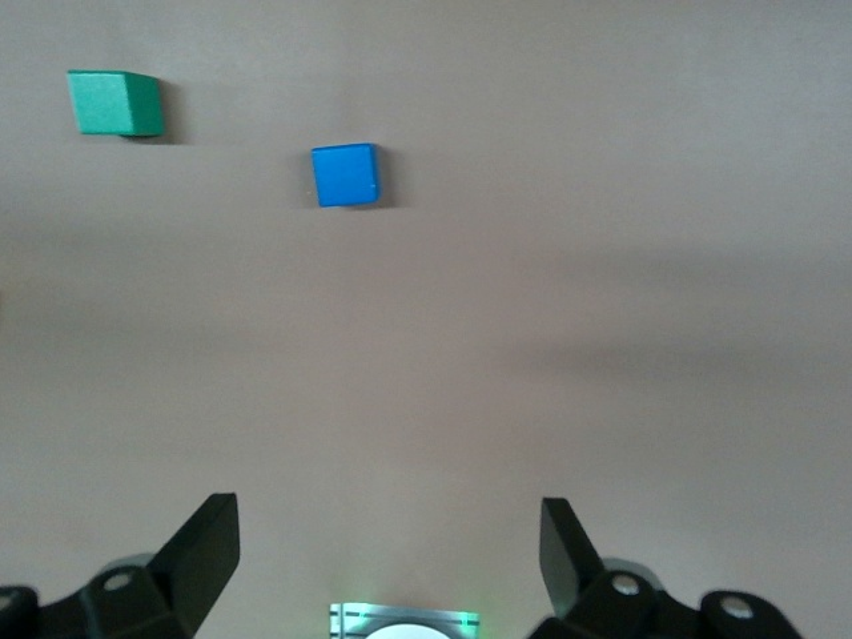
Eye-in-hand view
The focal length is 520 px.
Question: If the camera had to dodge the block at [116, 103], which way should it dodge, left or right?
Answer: Right.

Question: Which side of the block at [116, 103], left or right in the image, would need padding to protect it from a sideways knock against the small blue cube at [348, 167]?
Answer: Right.

